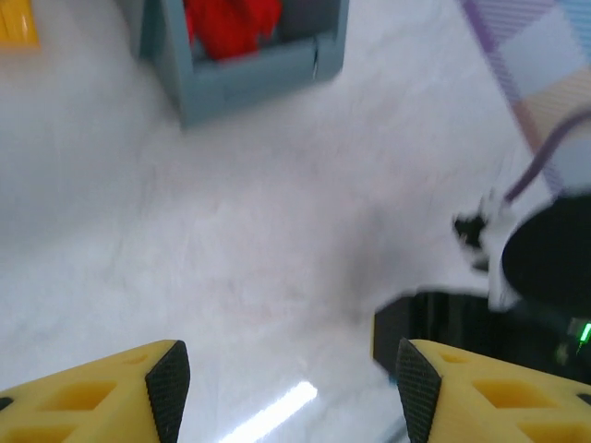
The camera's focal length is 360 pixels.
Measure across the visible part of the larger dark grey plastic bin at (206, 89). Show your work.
Real size ~ 15.6 cm
Edges: (151, 63), (342, 63)
Apparent size = 342 - 151 = 191 px
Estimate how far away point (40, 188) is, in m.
0.24
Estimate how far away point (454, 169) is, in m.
0.42
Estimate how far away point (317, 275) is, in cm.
31.8
